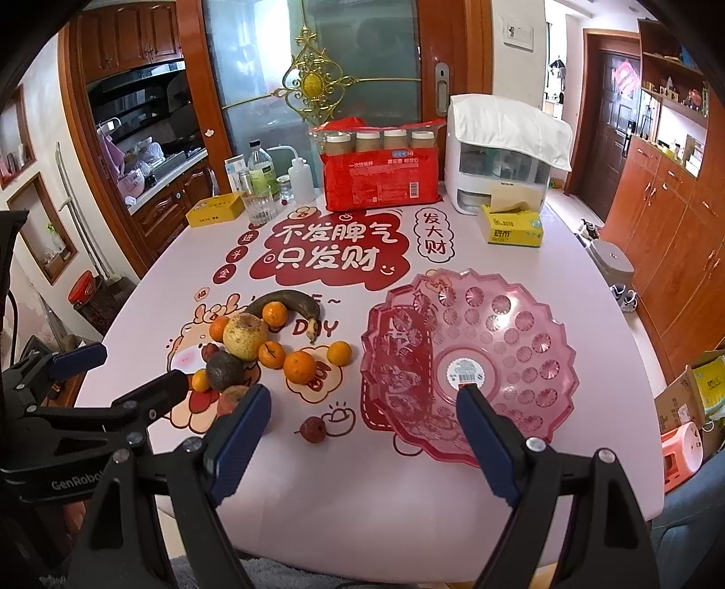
[request] Depth estimate for the lychee at pixel x=312, y=429, please. A rough figure will do. Answer in a sentence.
[reply] The estimated depth of the lychee at pixel x=312, y=429 from the camera is 12 inches.
[request] The bowl at pixel x=512, y=326 — depth? A rough figure will do. Answer in a sentence.
[reply] The distance from the camera to the bowl at pixel x=512, y=326 is 14 inches.
[request] In three-dimensional space, how far apart are the bowl at pixel x=512, y=326 and the lychee at pixel x=312, y=429? A rough figure will do. Answer in a sentence.
[reply] The estimated distance from the lychee at pixel x=312, y=429 to the bowl at pixel x=512, y=326 is 12 inches.
[request] Could you check which is nearer to the camera, the point at x=520, y=340 or the point at x=463, y=262? Answer in a sentence.
[reply] Looking at the point at x=520, y=340 and the point at x=463, y=262, the camera sits closer to the point at x=520, y=340.
[request] Tell me the distance from the viewpoint to the point at x=279, y=430. A rough figure will do. Answer in a sentence.
[reply] The point at x=279, y=430 lies at roughly 13 inches from the camera.
[request] Is it the point at x=235, y=517 or the point at x=513, y=451 that's closer to the camera? Answer in a sentence.
[reply] For the point at x=235, y=517 versus the point at x=513, y=451, closer to the camera is the point at x=513, y=451.
[request] Roughly how much farther back than the point at x=186, y=335 is the point at x=158, y=298? A rough figure will do. Answer in a sentence.
[reply] The point at x=158, y=298 is farther from the camera than the point at x=186, y=335 by 3 inches.
